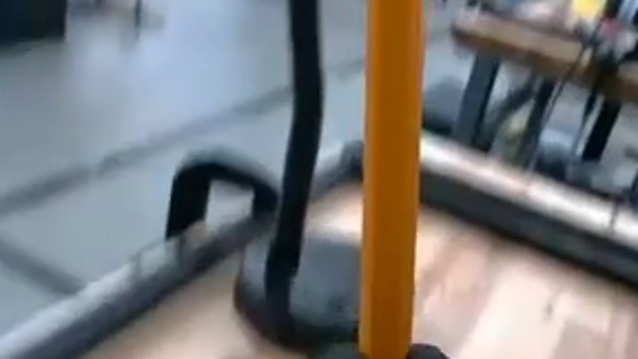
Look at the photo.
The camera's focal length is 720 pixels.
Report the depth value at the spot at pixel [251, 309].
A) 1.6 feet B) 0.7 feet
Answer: A
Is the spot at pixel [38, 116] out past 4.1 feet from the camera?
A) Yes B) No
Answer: A
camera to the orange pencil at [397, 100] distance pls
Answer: 0.3 feet.
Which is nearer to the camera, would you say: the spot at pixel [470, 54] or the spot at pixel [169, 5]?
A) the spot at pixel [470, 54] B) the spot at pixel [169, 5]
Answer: A
